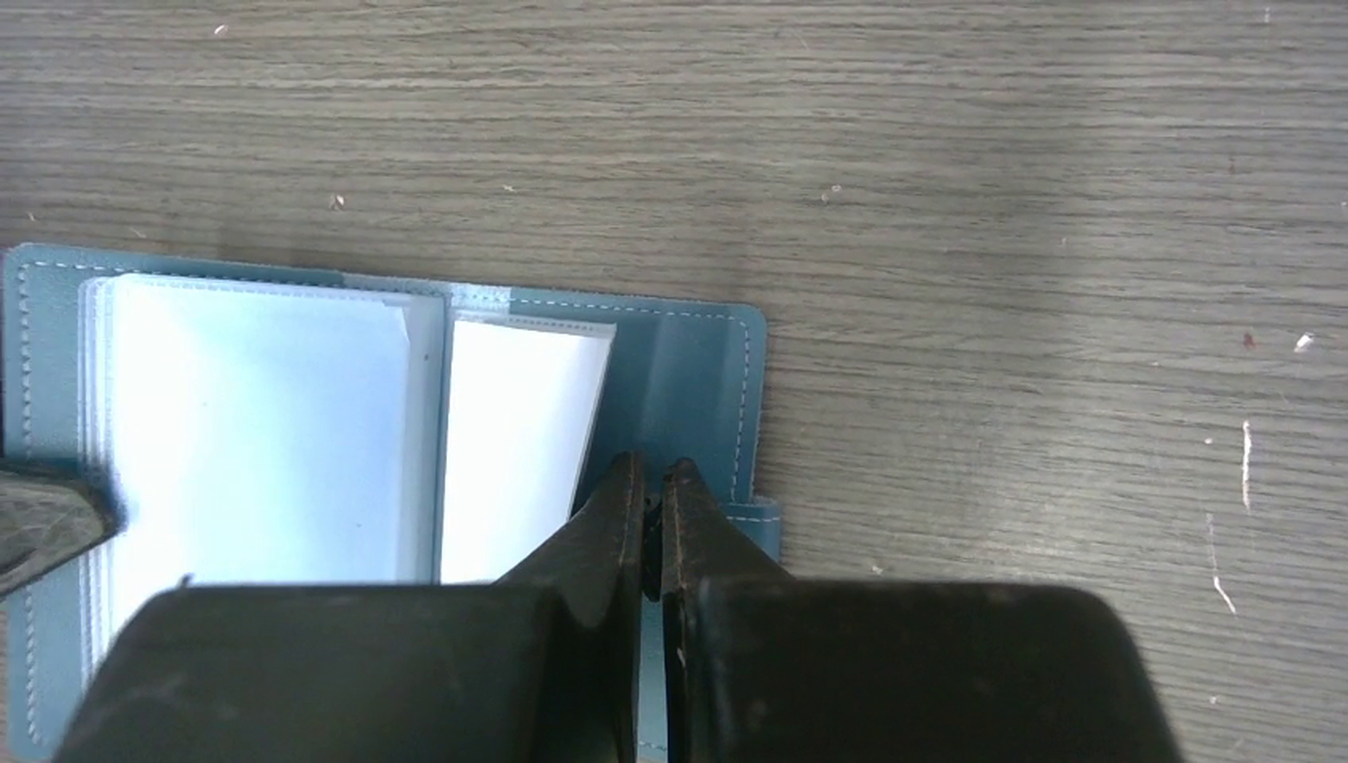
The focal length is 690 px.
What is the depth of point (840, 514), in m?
0.150
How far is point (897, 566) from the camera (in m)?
0.148
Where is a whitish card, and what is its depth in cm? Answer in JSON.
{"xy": [517, 437], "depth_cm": 13.7}
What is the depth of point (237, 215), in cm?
17.4
